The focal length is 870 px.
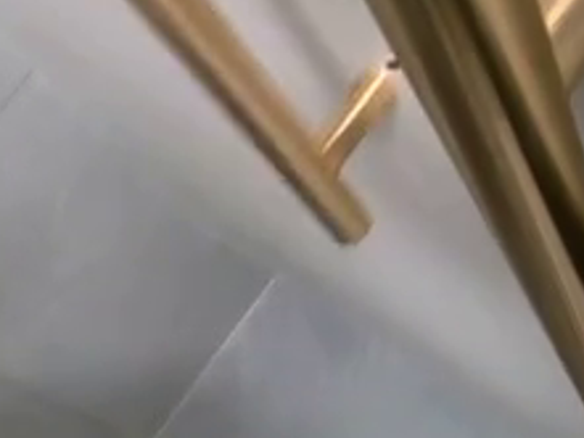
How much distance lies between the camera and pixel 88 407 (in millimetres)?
801

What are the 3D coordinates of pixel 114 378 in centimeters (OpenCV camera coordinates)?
(-16.9, 15.1, 80.5)

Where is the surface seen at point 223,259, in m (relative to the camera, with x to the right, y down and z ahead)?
(-0.069, 0.040, 0.844)

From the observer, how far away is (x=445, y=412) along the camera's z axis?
0.775 meters

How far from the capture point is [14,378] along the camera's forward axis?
0.740 metres

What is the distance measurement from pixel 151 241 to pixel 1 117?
0.638ft

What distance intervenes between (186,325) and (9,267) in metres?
0.198

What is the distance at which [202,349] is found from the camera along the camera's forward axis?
2.803ft

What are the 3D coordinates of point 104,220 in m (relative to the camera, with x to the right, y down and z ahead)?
(-0.163, 0.001, 0.734)

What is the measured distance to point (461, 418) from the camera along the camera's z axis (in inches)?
30.21

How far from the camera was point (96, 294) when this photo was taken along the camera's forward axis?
29.92 inches

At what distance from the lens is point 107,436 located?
0.827 meters

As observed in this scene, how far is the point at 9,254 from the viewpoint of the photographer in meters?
0.693

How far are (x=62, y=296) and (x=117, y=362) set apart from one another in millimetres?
98

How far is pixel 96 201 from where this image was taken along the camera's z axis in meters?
0.720
